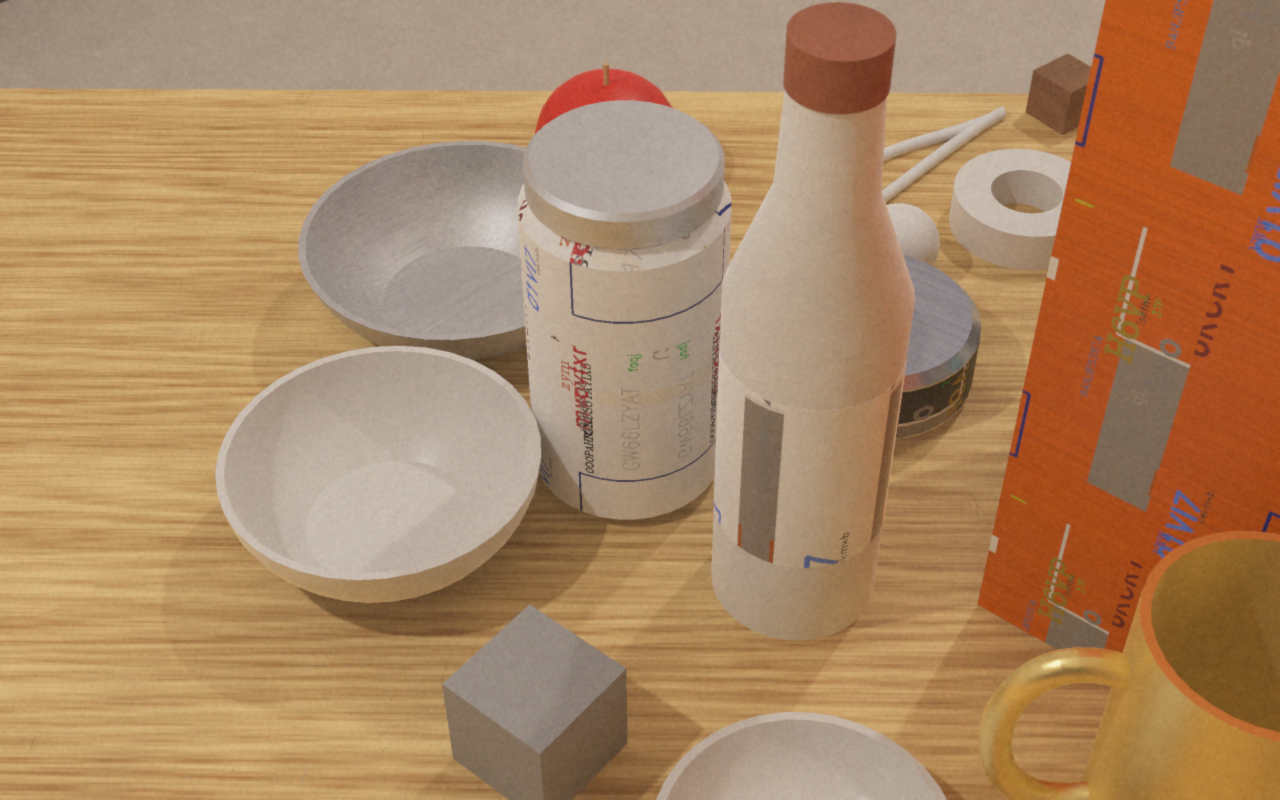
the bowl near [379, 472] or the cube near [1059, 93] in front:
the bowl
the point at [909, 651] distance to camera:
59.7cm
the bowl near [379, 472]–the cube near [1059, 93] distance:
38.2cm
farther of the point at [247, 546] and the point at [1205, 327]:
the point at [247, 546]
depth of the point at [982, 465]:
66.2cm
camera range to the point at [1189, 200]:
45.6cm
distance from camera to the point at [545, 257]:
56.0cm
